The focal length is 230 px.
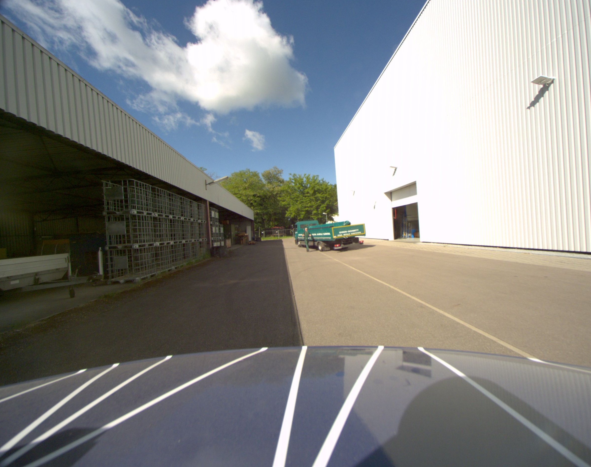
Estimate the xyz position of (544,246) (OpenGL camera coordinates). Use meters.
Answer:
(9.08, -0.46, -7.82)

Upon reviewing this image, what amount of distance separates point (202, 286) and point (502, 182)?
497 inches

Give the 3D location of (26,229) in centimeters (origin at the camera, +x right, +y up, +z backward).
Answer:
(-2032, 32, -1803)

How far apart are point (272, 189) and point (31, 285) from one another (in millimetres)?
52890

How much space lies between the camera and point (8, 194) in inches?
535

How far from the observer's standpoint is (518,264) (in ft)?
23.7

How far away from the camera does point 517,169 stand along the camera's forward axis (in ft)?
28.2

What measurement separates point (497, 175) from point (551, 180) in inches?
79.7

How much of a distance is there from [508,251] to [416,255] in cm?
353

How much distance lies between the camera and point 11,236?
670 inches

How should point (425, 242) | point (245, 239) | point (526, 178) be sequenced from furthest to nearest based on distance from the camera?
point (245, 239) > point (425, 242) > point (526, 178)

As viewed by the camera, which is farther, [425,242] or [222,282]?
[425,242]

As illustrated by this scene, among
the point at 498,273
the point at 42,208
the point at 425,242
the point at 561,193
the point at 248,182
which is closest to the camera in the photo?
the point at 498,273

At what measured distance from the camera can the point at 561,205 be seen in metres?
7.26

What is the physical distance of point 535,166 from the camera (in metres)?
7.96

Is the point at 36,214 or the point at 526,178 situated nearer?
the point at 526,178

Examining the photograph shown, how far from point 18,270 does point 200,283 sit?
4175 mm

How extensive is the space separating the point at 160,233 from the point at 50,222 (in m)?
17.8

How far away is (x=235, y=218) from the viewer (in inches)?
1645

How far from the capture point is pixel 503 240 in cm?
940

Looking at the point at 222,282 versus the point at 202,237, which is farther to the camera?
the point at 202,237

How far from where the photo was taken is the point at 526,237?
27.7 feet

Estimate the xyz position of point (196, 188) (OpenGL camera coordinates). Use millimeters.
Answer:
(-5786, 2615, -13532)
